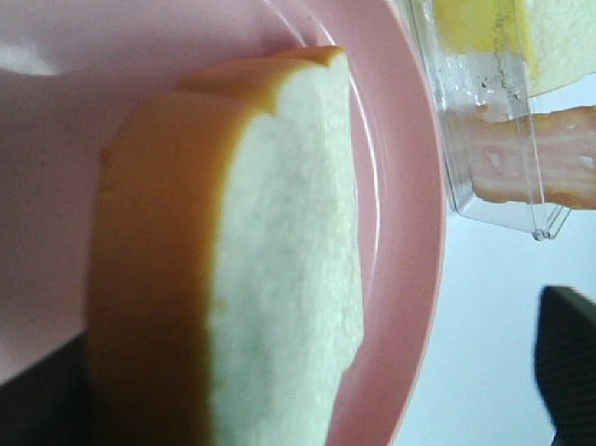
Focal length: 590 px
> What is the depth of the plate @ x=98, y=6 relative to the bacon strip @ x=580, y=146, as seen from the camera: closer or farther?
closer
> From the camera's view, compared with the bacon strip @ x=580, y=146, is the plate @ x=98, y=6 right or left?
left
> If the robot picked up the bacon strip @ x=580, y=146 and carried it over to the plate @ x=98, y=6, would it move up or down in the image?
up
